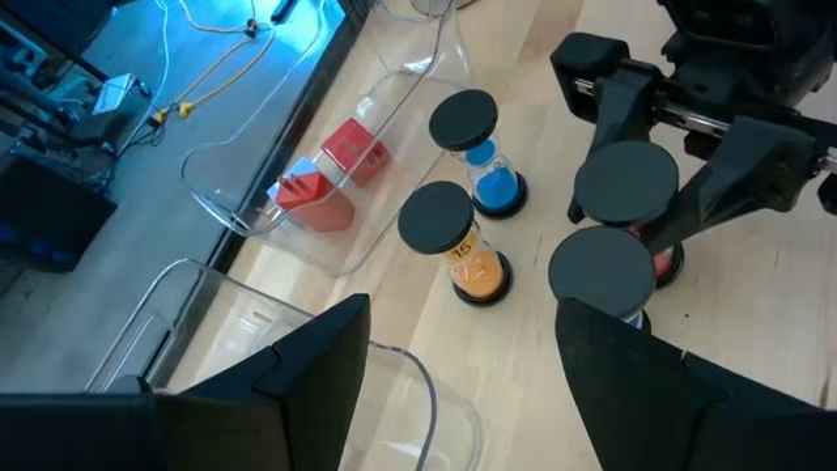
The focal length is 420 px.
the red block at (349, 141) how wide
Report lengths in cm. Roughly 4.3 cm.
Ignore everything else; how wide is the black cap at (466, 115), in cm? Somewhere near 4.6 cm.
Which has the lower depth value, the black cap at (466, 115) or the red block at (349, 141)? The black cap, it seems.
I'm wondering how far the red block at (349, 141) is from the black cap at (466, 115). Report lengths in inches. About 7.0 in, straight-line.
